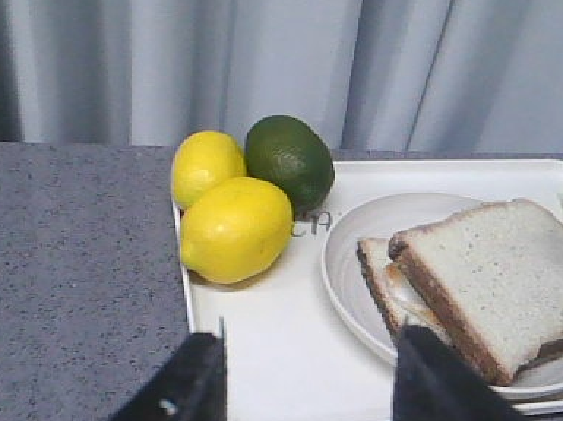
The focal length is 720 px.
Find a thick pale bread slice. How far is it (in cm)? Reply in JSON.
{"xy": [506, 277], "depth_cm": 45.0}
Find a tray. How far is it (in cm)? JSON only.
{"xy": [304, 382], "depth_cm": 42.2}
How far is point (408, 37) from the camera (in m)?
0.602
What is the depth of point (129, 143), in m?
0.635
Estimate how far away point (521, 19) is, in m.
0.653
